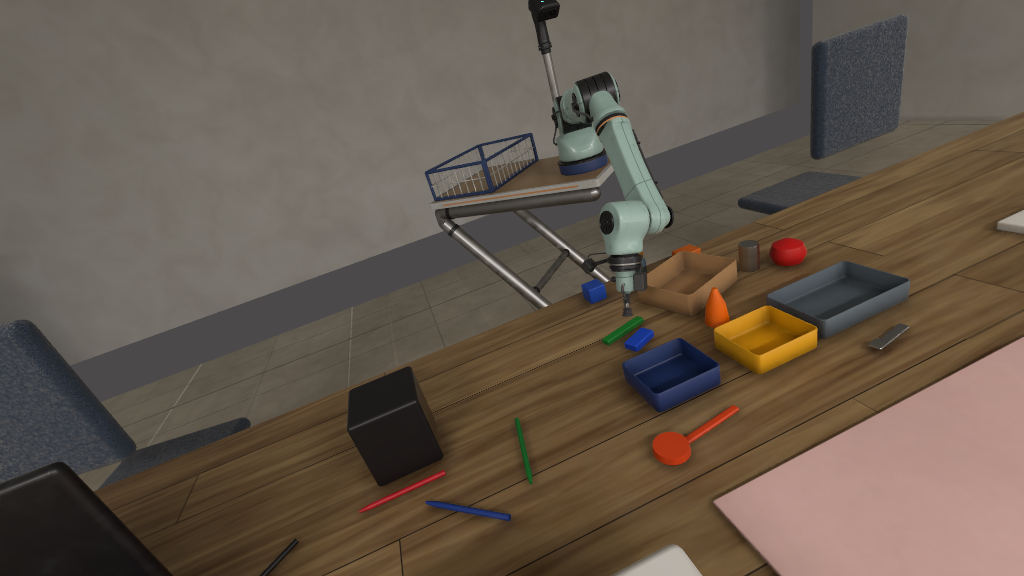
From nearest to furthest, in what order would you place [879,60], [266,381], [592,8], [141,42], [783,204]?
[879,60] → [783,204] → [266,381] → [141,42] → [592,8]

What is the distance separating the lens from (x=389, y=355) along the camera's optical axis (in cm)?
279.5

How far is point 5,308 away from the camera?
4.05m

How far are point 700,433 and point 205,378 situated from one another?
140.79 inches

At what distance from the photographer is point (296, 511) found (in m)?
0.83

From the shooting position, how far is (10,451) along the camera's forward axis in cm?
115.4

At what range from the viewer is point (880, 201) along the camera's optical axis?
4.256 feet

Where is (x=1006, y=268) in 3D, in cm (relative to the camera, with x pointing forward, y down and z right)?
(90.0, -3.9, 99.5)

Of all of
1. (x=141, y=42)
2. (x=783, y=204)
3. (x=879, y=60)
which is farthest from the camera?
(x=141, y=42)

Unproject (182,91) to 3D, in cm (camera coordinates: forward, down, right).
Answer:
(391.1, -171.8, -288.0)

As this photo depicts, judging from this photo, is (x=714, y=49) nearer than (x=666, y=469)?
No

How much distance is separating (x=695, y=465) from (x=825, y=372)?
311mm

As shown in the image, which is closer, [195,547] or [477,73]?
[195,547]

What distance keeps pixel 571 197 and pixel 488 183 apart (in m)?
0.32

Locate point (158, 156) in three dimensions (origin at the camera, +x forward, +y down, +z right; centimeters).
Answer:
(401.4, -118.0, -317.1)

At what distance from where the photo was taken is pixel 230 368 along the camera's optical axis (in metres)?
3.27

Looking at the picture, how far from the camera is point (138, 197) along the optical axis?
13.356 feet

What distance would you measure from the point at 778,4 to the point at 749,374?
6336 mm

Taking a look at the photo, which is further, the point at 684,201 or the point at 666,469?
the point at 684,201

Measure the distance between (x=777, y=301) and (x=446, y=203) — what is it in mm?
1166

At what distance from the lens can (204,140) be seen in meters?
4.08

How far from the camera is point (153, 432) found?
2.74 metres

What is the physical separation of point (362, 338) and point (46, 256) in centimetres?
331.9
